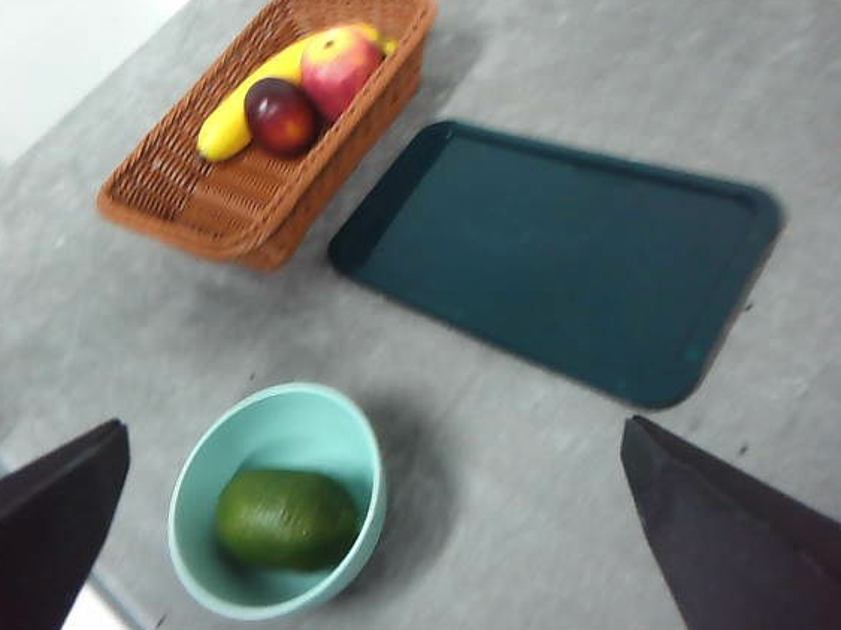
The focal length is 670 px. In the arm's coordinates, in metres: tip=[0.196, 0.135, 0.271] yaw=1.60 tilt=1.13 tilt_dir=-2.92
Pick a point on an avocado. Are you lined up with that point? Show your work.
Avocado: at (284, 517)
Where the gripper would land if lowered straight down: below the image
Offset right in the image ≈ -0.127 m
Offset up in the image ≈ 0.077 m
Image right, in the arm's axes = (cos(yaw), sin(yaw)) = (cos(1.60), sin(1.60)) = (-0.029, 1.000)
Image up, in the arm's axes = (-sin(yaw), cos(yaw)) = (-1.000, -0.029)
Move = offset right × image right + offset up × image up = -0.127 × (-0.029, 1.000) + 0.077 × (-1.000, -0.029) = (-0.073, -0.129) m
Goal = tip + move = (0.196, 0.135) + (-0.073, -0.129) = (0.123, 0.006) m
Length of the move = √((-0.073)² + (-0.129)²) = 0.148 m
Lined up (within 0.02 m)? 0.148 ≥ 0.02, so no
